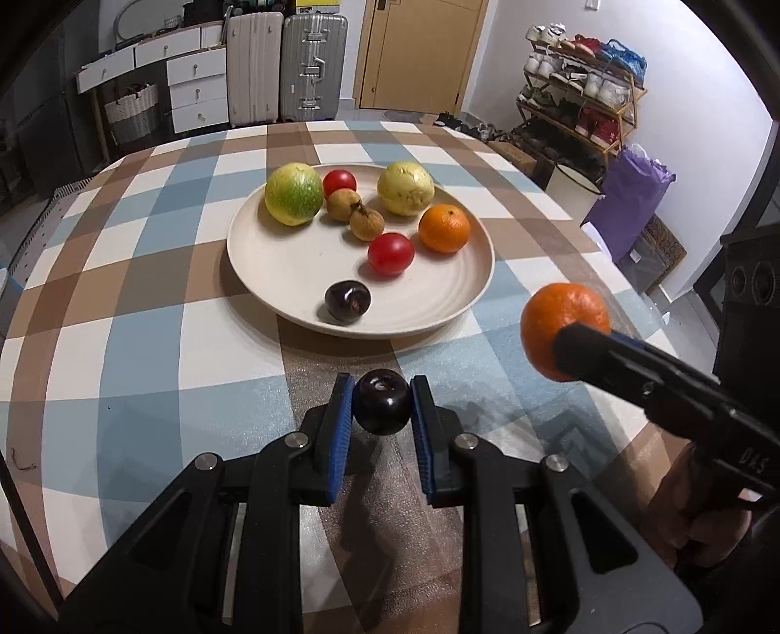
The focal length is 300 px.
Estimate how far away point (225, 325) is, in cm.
16.9
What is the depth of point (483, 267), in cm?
21.0
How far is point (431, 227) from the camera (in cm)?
21.9
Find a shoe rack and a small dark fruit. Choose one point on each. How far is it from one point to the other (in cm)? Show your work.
Shoe rack: at (599, 106), depth ≈ 85.7 cm
Small dark fruit: at (383, 392), depth ≈ 11.0 cm
Gap across the image ≈ 136.3 cm
Depth gap = 85.7 - 11.0 = 74.7 cm
Straight-line distance = √(gap across the image² + depth gap²) = √(136.3² + 74.7²) = 155.4 cm
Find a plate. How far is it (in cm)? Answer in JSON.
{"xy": [288, 267], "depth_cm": 20.3}
